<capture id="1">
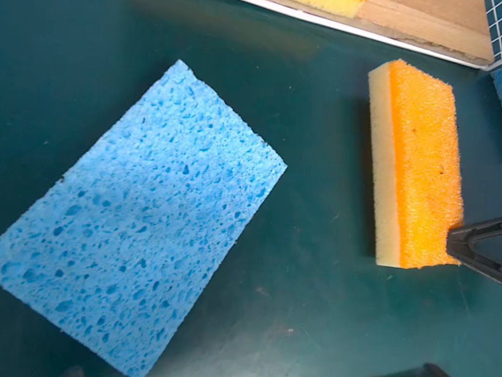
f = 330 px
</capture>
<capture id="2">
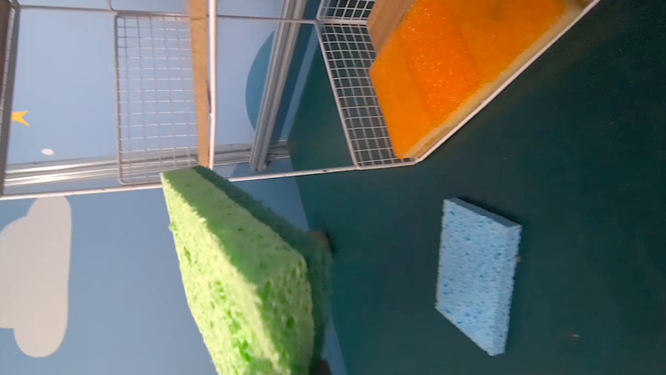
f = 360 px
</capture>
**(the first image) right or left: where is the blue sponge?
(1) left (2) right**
1

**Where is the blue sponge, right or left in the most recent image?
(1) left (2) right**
2

